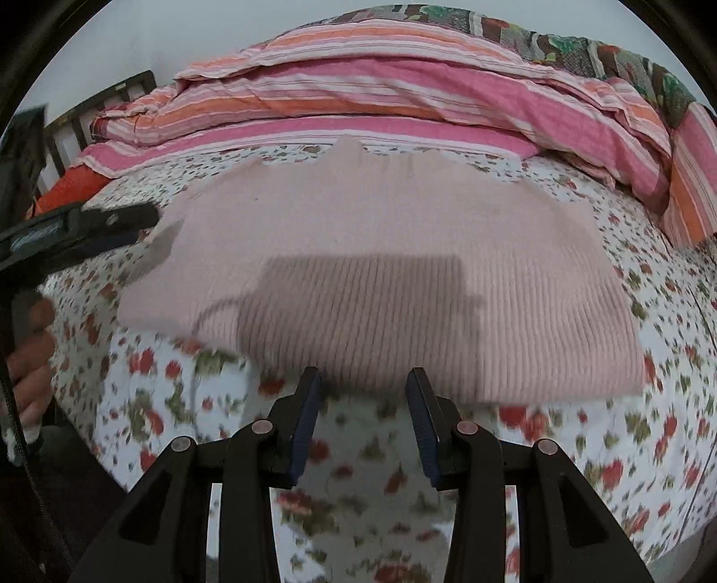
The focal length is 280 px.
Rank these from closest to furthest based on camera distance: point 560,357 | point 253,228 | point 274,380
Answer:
point 560,357
point 274,380
point 253,228

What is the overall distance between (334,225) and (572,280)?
14.7 centimetres

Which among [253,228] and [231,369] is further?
[253,228]

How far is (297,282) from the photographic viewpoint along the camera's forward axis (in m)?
0.139

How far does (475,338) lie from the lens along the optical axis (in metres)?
0.117

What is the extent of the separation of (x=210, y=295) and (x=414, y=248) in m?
0.116

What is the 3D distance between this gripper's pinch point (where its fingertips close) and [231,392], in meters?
0.074

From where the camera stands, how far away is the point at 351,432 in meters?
0.119

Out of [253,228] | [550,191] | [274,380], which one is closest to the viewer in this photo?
[274,380]

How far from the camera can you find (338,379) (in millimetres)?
119

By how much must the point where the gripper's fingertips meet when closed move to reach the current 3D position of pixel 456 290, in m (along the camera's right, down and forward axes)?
(0.044, -0.044, 0.001)

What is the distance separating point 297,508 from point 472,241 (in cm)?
16.9

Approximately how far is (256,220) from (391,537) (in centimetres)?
20.3

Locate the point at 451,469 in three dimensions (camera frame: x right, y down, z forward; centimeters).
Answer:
(2.4, 4.5, 6.4)

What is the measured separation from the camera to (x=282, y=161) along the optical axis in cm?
33.4

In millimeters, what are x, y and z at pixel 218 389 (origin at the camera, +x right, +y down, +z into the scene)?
(-81, 46, 134)

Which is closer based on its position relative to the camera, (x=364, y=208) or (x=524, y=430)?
(x=524, y=430)

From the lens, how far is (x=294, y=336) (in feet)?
0.405

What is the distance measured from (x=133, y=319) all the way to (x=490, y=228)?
24.1cm

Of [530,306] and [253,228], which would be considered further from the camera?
[253,228]

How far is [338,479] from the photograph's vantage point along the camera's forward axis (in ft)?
0.363

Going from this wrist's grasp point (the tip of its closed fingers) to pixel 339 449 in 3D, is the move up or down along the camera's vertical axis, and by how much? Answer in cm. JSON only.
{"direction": "down", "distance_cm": 3.0}

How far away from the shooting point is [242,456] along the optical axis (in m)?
0.061

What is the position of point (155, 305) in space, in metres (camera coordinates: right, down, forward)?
(-0.132, 0.000, 0.138)

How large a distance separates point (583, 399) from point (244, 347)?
180 mm

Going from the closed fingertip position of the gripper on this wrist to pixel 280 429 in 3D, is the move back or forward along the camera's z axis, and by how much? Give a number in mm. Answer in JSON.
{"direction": "back", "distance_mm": 54}

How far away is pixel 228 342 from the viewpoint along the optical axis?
4.98 inches
